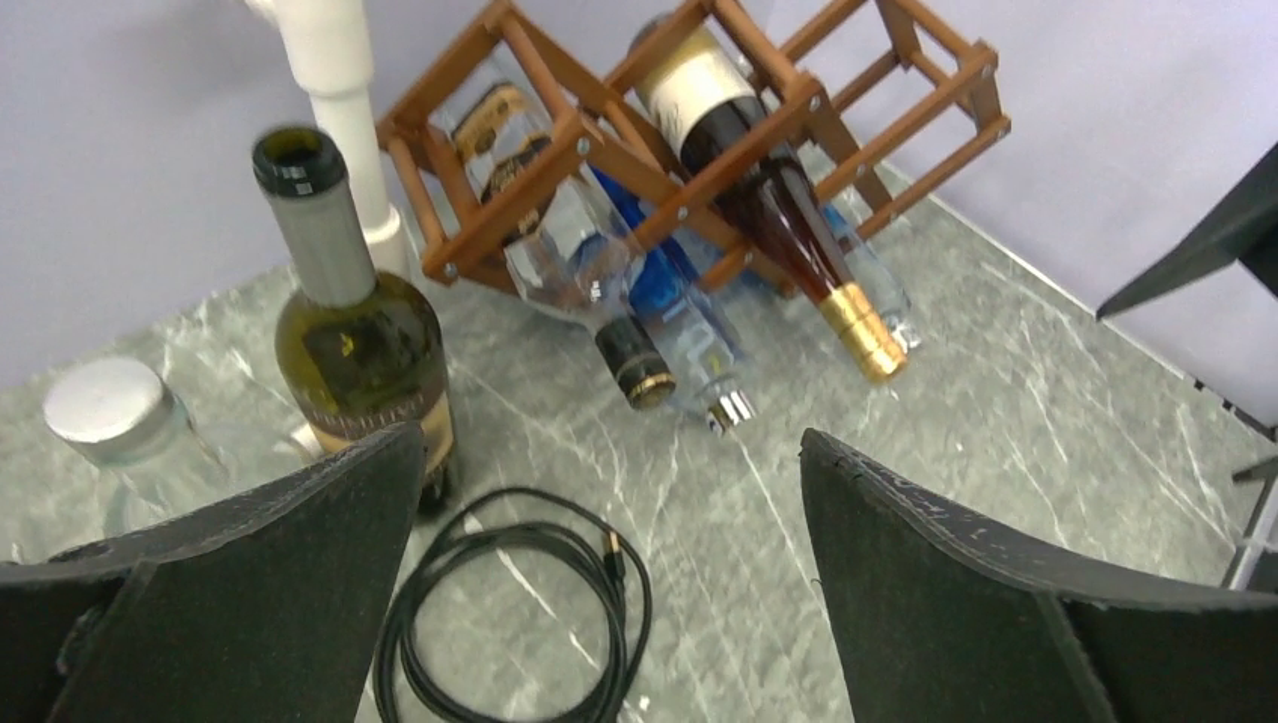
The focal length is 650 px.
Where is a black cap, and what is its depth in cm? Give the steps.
Pixel: (636, 365)
Endpoints: (612, 320), (659, 405)
Apparent span = sqrt((659 - 612)^2 + (405 - 320)^2) = 97 px
Real span ≈ 5.4 cm
Depth = focal length * real span / apparent span = 650 * 5.4 / 97 = 36.2 cm
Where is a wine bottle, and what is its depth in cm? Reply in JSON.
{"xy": [357, 327], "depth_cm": 27.8}
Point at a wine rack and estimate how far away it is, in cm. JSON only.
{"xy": [605, 136], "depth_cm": 35.1}
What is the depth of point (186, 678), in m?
0.07
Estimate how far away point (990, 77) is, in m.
0.48
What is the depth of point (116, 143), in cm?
40.8
